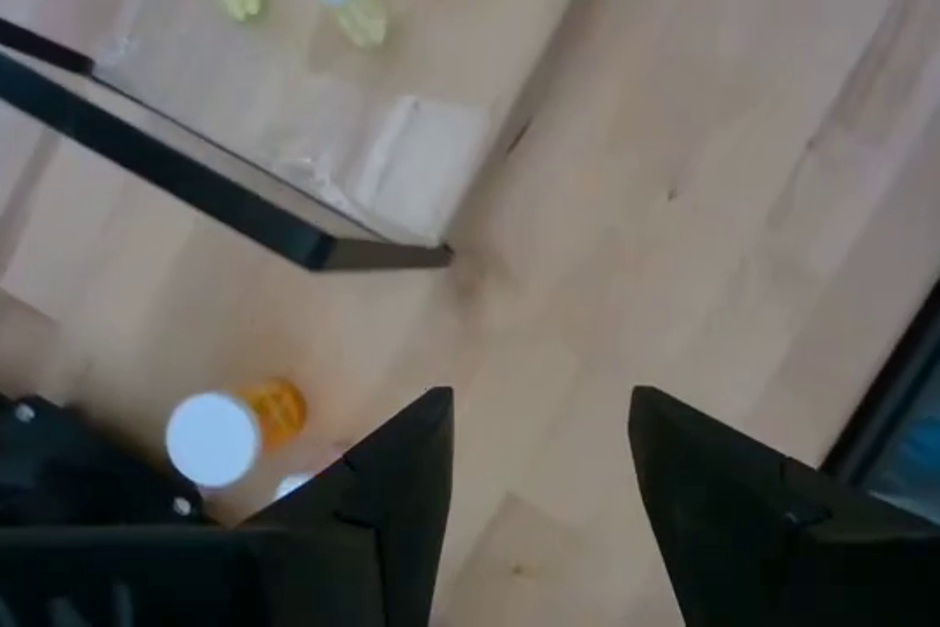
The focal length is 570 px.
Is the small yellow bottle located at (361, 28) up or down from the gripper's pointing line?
Go up.
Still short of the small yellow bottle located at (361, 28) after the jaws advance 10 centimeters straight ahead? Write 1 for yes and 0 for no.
1
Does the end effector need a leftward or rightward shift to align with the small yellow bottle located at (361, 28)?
Pretty sure it's left.
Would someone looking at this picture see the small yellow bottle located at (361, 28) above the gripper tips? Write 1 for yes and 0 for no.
1.
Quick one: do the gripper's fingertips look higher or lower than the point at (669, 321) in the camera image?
The gripper's fingertips are lower in the camera image.
